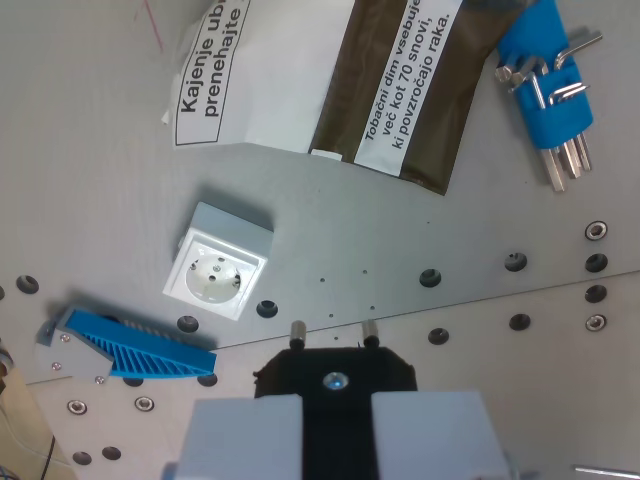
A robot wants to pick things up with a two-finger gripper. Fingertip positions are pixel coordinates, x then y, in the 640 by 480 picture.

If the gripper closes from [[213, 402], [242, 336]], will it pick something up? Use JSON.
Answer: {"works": false, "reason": "slips"}

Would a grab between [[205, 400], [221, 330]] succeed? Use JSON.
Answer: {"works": false, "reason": "off_balance"}

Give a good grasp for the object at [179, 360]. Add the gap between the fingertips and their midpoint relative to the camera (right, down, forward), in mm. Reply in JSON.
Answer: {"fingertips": [[123, 380], [143, 309]], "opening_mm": 77, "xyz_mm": [-155, 86, 520]}

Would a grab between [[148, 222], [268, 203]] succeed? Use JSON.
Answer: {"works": false, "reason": "slips"}

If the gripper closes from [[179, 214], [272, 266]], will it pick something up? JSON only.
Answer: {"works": true}

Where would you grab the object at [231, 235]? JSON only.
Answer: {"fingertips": [[167, 237], [268, 279]]}

